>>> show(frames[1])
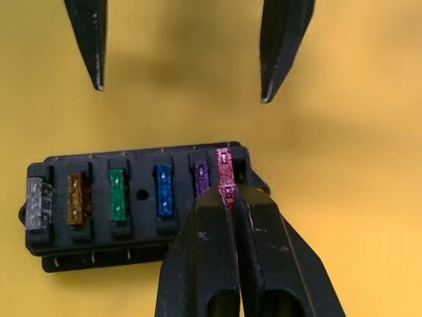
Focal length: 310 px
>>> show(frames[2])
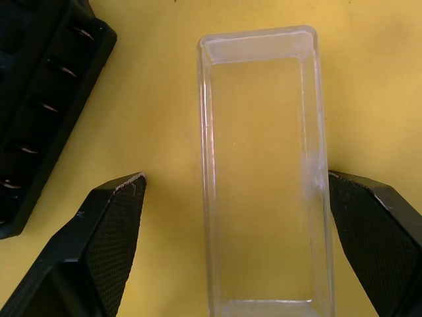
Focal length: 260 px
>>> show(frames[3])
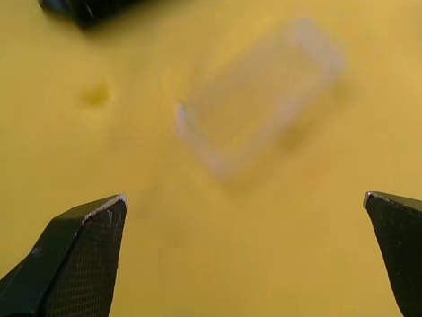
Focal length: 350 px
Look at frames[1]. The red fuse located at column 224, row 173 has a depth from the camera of 4 inches.
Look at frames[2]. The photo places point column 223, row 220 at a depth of 4 inches.
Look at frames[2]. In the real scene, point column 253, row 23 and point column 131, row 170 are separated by 3 inches, point to point.
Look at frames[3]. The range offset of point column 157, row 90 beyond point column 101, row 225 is 4 inches.
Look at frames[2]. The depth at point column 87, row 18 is 4 inches.
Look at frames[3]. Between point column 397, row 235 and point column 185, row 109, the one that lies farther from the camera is point column 185, row 109.
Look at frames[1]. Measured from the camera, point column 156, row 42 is 7 inches away.
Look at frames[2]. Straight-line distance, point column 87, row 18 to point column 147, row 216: 3 inches.
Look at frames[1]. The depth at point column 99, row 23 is 4 inches.
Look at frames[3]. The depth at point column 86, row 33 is 8 inches.
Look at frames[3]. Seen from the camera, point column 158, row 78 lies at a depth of 8 inches.
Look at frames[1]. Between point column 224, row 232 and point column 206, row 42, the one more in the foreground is point column 224, row 232.
